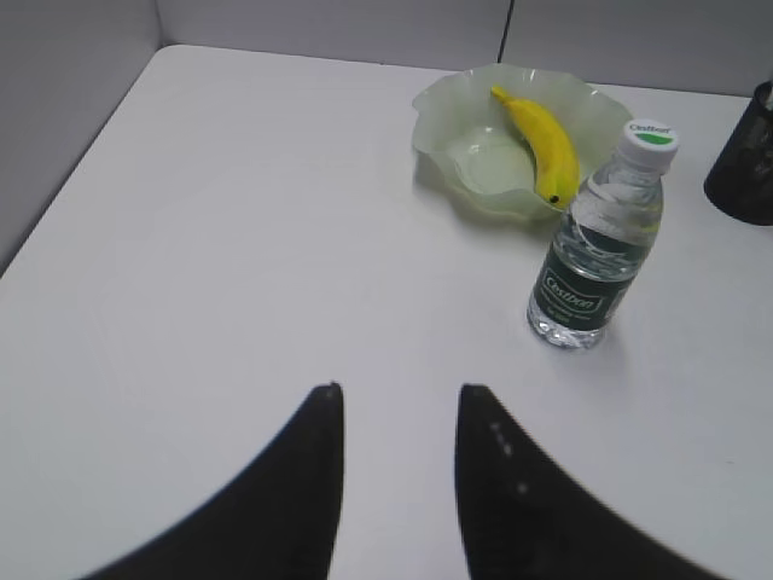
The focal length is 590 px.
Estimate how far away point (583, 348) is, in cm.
43.9
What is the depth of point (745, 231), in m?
0.541
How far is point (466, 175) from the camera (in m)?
0.564
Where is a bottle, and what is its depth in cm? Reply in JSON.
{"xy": [597, 242], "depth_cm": 36.4}
